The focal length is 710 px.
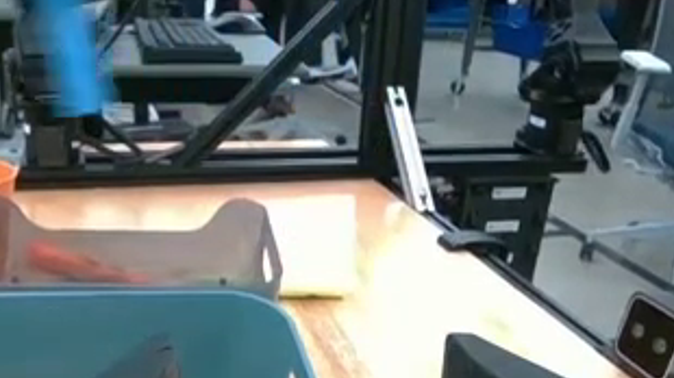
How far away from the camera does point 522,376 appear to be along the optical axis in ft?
0.29

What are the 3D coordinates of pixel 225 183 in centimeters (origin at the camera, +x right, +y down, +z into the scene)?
(-12.4, -0.6, 76.5)

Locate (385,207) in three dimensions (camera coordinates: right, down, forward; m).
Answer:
(0.047, 0.020, 0.733)

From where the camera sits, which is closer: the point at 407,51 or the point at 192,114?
the point at 407,51

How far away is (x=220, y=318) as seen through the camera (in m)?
0.34

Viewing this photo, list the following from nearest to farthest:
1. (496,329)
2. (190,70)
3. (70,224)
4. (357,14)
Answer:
1. (496,329)
2. (70,224)
3. (357,14)
4. (190,70)

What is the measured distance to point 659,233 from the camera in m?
2.84

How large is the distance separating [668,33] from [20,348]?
275.3 cm

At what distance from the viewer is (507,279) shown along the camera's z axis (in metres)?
0.58

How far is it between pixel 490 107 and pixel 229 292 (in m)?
4.53

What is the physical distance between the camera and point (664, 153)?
7.738ft

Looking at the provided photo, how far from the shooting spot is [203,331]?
13.34 inches

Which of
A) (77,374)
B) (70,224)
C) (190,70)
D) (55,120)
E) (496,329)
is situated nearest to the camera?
(77,374)

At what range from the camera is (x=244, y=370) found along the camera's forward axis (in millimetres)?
339

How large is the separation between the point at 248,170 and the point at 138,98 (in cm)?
36.1

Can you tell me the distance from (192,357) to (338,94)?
1.745ft

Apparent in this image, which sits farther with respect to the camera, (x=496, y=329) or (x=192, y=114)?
(x=192, y=114)

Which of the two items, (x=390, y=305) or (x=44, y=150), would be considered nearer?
(x=390, y=305)

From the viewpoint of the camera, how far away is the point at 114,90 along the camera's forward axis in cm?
103.4

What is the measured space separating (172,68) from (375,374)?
0.75 metres

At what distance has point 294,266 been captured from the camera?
1.859ft

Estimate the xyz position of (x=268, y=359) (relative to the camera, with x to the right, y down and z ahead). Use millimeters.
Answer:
(-33, 81, 329)

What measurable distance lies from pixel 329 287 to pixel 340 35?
0.39 m
